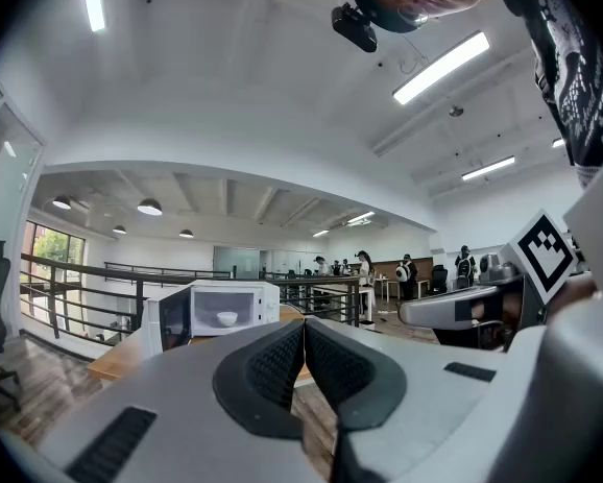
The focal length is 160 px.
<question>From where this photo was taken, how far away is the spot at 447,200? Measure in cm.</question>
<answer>333.9 cm</answer>
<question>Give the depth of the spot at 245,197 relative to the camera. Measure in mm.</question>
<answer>4655 mm</answer>
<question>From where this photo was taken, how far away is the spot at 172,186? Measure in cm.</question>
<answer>357.1 cm</answer>
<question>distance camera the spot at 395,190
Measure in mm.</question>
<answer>2895 mm</answer>
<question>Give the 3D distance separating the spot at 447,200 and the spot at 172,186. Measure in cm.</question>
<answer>758.8 cm</answer>
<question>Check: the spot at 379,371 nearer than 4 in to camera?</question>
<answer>Yes</answer>
